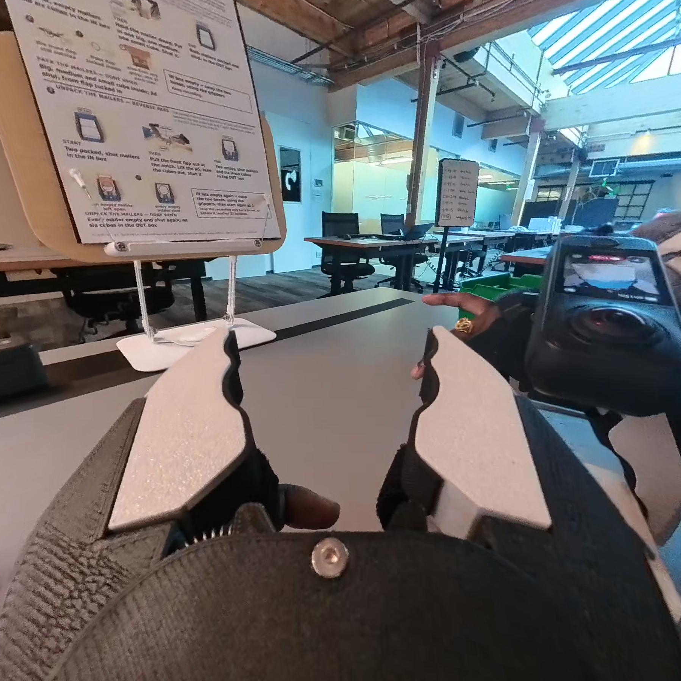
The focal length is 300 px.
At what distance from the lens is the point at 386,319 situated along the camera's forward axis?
2.223ft

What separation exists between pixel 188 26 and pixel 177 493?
633 mm

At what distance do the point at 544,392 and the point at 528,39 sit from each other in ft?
23.66

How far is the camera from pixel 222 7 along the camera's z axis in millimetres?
473

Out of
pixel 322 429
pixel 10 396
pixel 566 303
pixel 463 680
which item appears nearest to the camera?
pixel 463 680

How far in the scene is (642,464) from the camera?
178 millimetres

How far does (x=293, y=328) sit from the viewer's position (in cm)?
60.0

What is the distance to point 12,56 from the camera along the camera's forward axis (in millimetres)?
321

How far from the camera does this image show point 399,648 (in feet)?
0.13

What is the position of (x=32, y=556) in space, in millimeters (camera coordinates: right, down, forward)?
(-54, 38, 51)

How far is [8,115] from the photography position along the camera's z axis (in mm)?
320

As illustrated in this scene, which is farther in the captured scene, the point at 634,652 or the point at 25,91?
the point at 25,91

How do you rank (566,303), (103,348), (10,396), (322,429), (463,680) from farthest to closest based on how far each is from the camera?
(103,348) > (10,396) > (322,429) > (566,303) > (463,680)

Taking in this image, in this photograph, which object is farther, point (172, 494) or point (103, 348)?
point (103, 348)

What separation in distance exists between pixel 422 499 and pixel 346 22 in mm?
6164

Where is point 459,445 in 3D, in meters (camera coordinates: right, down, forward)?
(0.028, 0.025, 0.072)

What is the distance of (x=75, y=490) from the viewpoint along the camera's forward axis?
2.41 inches

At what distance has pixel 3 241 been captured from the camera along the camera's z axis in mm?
3519

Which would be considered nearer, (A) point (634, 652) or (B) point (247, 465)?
(A) point (634, 652)

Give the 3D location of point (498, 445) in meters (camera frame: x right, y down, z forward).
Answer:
(0.037, 0.025, 0.073)

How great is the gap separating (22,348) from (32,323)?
11.032 ft

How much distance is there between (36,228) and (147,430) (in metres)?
0.42

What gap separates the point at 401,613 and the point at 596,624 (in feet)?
0.10
